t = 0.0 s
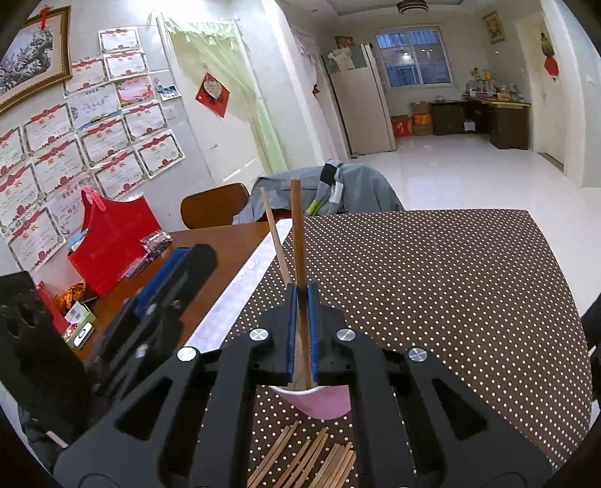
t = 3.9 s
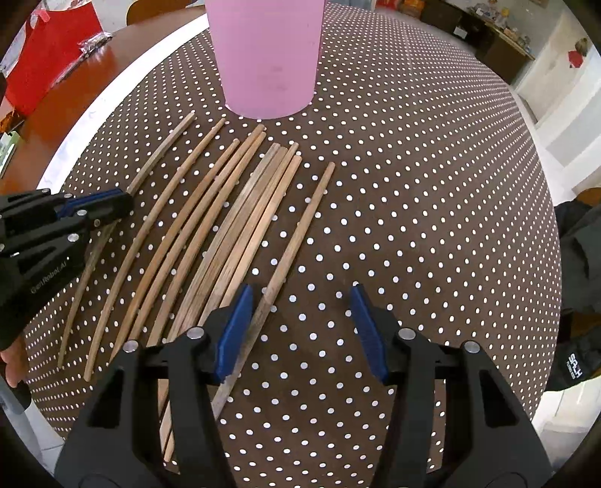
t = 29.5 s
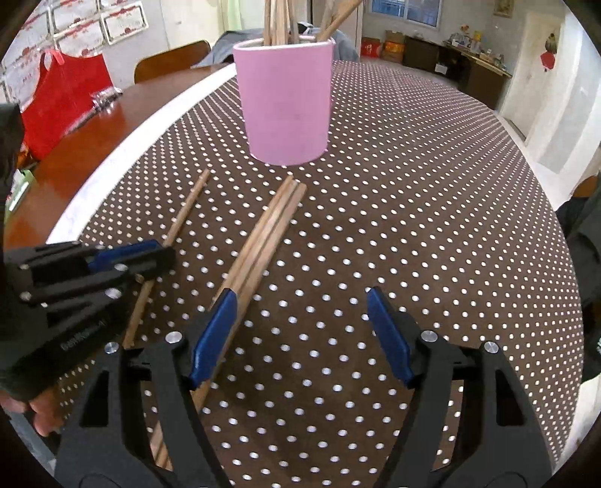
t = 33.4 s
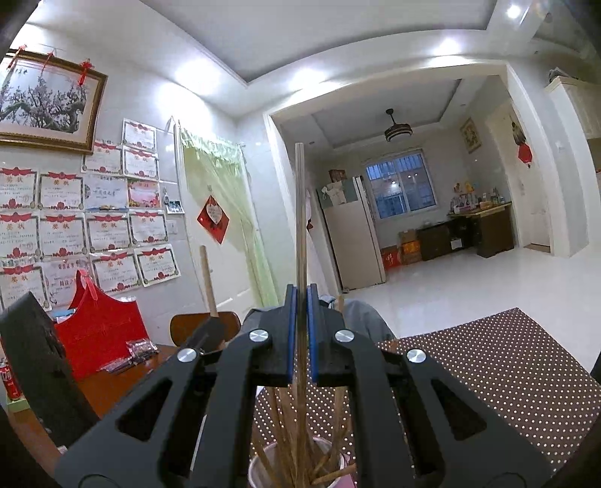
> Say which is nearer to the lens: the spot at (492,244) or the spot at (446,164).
spot at (492,244)
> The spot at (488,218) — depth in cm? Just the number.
247.0
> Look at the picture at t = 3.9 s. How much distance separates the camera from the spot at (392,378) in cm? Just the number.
6.3
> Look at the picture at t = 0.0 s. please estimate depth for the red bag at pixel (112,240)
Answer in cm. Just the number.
64.5
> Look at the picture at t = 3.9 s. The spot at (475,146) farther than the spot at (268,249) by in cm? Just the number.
5.1
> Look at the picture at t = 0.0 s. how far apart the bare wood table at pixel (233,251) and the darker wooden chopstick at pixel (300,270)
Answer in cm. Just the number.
50.2
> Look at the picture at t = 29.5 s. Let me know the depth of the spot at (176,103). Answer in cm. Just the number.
35.8
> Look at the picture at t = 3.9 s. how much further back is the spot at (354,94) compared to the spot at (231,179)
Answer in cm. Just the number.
4.4
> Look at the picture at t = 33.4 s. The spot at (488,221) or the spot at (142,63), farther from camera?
spot at (488,221)
